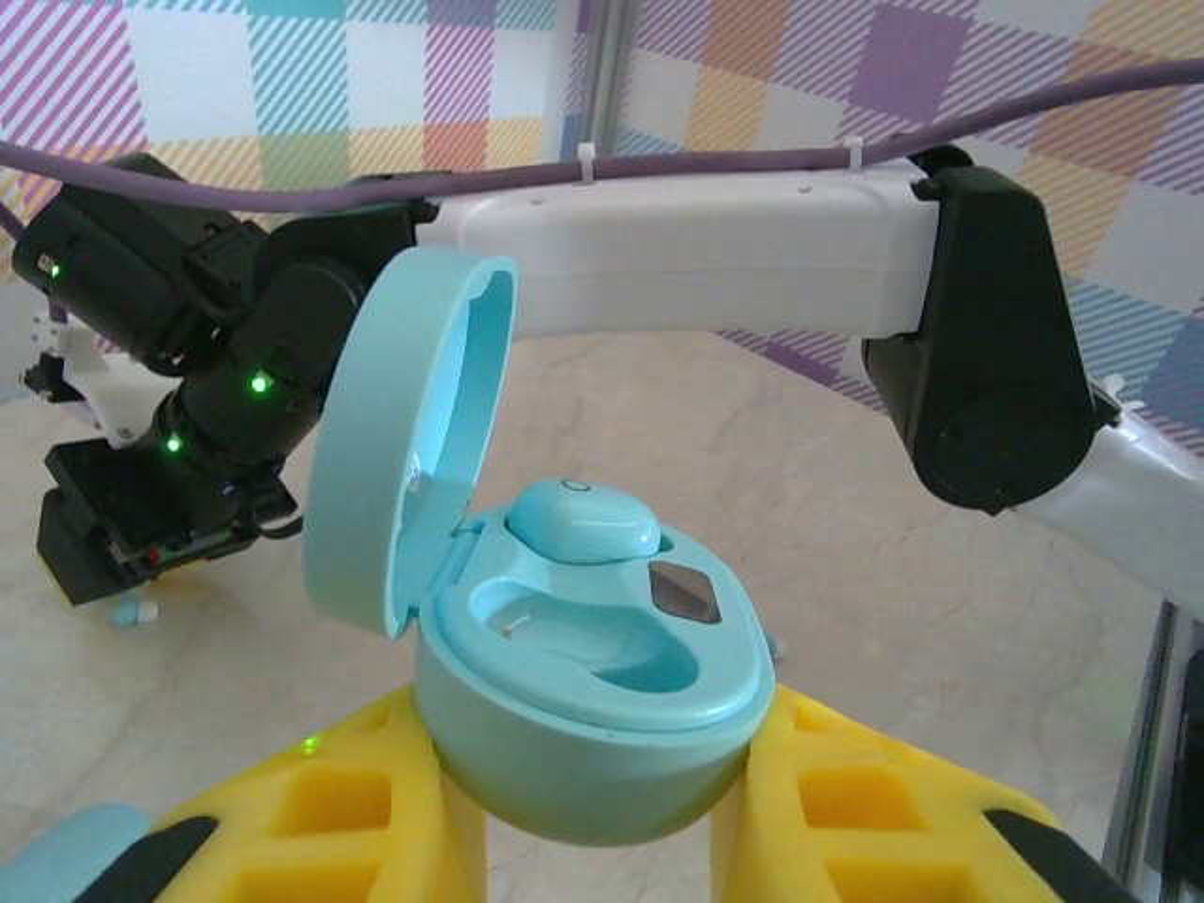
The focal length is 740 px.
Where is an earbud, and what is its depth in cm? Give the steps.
Pixel: (570, 522)
Endpoints: (506, 522), (657, 522)
Apparent size = 657 - 506 = 151 px
Actual size ≈ 2.0 cm
Depth = focal length × actual size / apparent size = 740 × 2.0 / 151 = 9.8 cm
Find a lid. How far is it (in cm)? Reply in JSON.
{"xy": [411, 403], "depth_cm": 6.7}
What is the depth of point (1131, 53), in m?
0.59
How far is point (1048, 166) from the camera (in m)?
0.65
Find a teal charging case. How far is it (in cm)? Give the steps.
Pixel: (595, 687)
Endpoints: (347, 343), (690, 822)
Apparent size = √((690 - 347)² + (822 - 343)²) = 589 px
Actual size ≈ 5.6 cm
Depth = focal length × actual size / apparent size = 740 × 5.6 / 589 = 7.0 cm
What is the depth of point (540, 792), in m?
0.07
